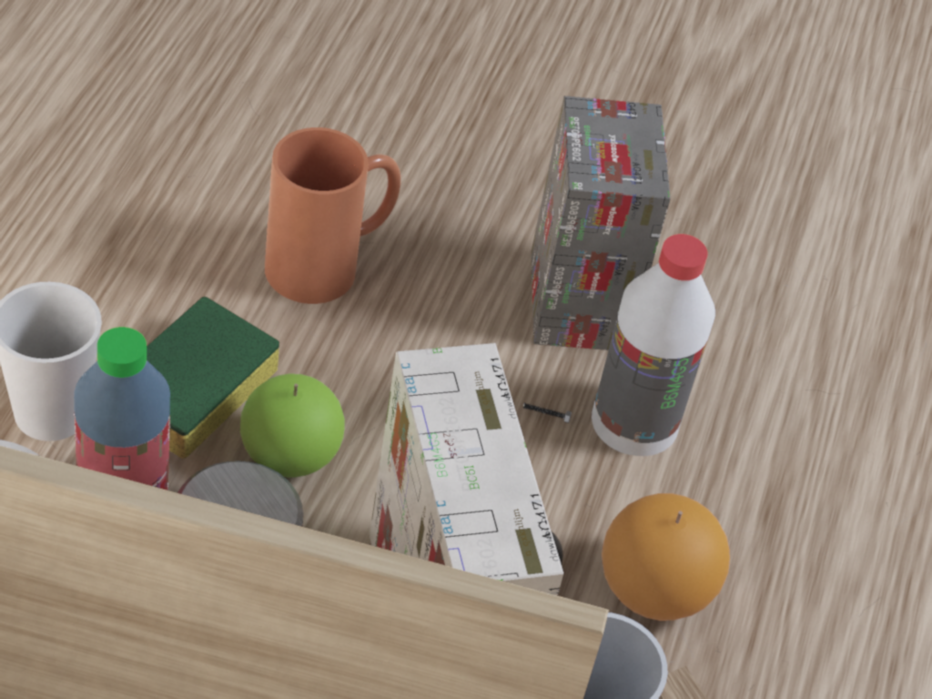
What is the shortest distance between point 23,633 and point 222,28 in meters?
0.787

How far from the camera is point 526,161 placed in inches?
63.86

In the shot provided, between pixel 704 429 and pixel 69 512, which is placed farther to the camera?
pixel 704 429

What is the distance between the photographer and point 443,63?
1.688 m

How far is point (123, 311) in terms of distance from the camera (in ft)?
4.812

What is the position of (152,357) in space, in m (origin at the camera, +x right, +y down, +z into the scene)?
(-0.216, 0.005, 1.401)

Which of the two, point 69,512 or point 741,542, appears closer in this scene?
point 69,512

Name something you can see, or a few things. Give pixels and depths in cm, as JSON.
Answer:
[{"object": "box", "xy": [597, 217], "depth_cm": 139.4}, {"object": "mug", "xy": [320, 219], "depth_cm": 142.8}]

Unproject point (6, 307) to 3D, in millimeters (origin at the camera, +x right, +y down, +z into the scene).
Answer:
(-302, -28, 1339)

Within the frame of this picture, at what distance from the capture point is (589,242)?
141.3 cm

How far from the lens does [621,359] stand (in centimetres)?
138.0

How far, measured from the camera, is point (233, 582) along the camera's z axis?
3.058 ft

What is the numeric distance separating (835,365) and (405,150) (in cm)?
37.8

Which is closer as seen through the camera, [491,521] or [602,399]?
[491,521]

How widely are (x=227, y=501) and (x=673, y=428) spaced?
320 millimetres

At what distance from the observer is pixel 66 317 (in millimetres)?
1366

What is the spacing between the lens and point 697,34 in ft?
5.752

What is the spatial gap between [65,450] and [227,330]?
0.458 ft
